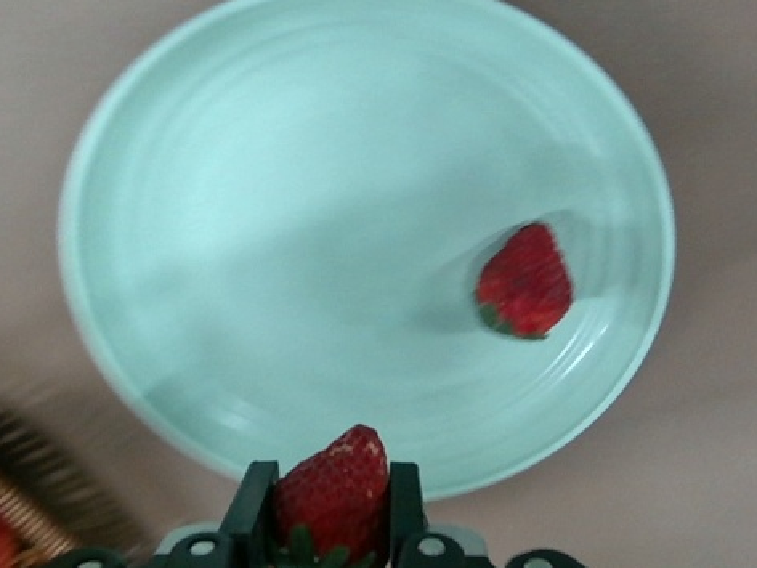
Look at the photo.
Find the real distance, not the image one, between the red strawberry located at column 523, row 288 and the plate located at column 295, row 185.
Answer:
A string stretched from the red strawberry located at column 523, row 288 to the plate located at column 295, row 185 would measure 0.083 meters.
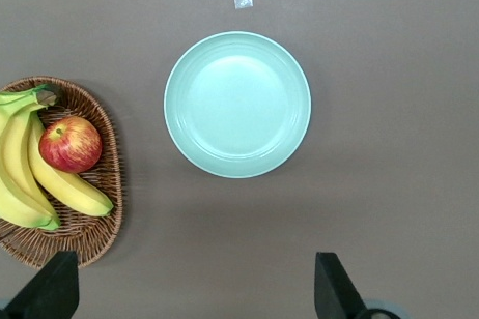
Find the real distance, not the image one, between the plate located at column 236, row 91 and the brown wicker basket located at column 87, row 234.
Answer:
A string stretched from the plate located at column 236, row 91 to the brown wicker basket located at column 87, row 234 would measure 0.302 meters.
